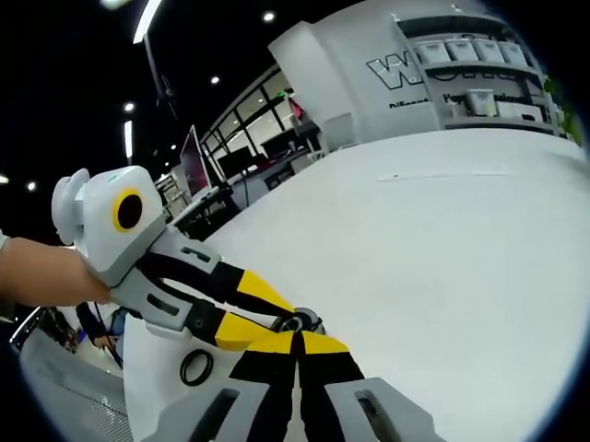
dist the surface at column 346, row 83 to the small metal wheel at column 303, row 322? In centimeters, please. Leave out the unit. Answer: 234.9
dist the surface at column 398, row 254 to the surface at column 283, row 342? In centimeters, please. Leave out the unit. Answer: 14.5
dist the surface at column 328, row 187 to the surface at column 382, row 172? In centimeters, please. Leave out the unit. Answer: 13.5
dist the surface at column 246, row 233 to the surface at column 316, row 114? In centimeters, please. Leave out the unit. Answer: 222.1
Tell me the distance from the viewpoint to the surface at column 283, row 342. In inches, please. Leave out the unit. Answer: 3.4
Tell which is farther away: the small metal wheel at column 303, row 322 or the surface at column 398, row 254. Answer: surface at column 398, row 254
